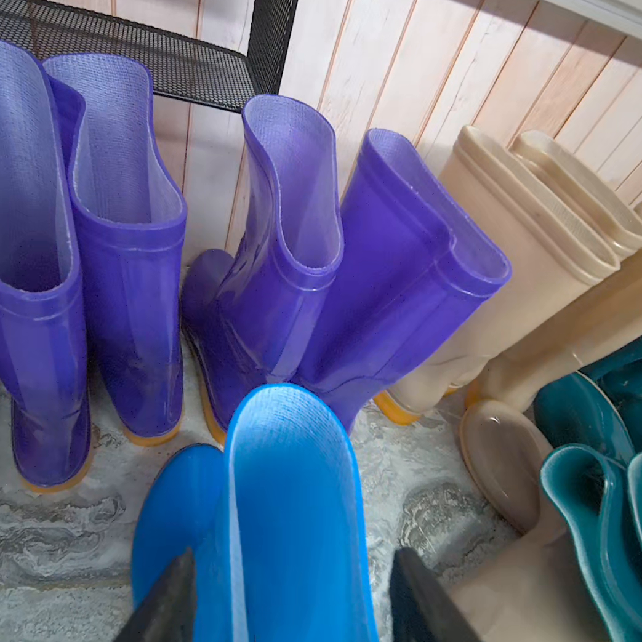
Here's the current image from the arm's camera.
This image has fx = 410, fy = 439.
Prompt: An instruction says 'move ___ from the purple rubber boot seen at (39,306) to reach the beige boot seen at (560,258)' in the camera's view. Which word would make it wrong, left or right?
Response: Left.

Prompt: To get the purple rubber boot seen at (39,306) more centred, should the arm rotate the camera a bit left?
Response: Yes.

Prompt: If the image were flipped only top to bottom, which side of the beige boot seen at (560,258) would the purple rain boot seen at (252,296) be on, right or left?
Response: Left.

